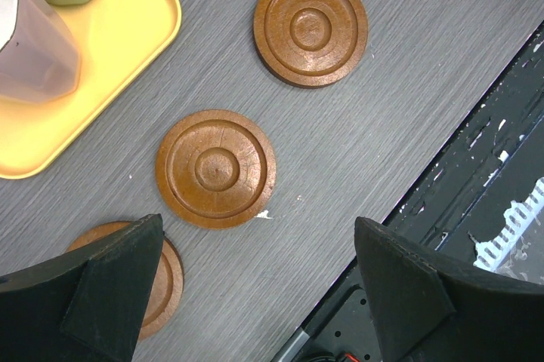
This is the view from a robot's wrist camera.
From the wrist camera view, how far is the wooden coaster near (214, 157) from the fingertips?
6.5 inches.
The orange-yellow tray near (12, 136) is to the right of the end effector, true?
Nope.
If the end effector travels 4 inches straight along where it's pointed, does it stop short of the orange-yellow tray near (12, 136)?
Yep.
